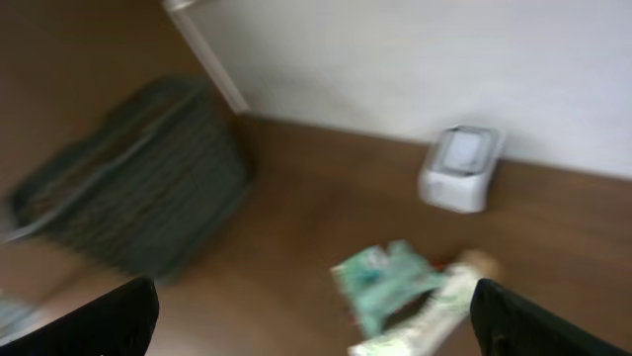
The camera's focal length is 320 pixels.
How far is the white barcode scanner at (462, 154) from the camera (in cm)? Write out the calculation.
True size ≈ 14.4 cm
Endpoints: (447, 209), (471, 125)
Size in pixels = sqrt((471 - 447)^2 + (209 - 125)^2) = 87 px
Distance from the camera = focal length * true size / size in pixels = 320 * 14.4 / 87 = 53.0 cm
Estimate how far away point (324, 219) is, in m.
0.639
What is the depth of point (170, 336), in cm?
59.0
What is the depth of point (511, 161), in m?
0.553
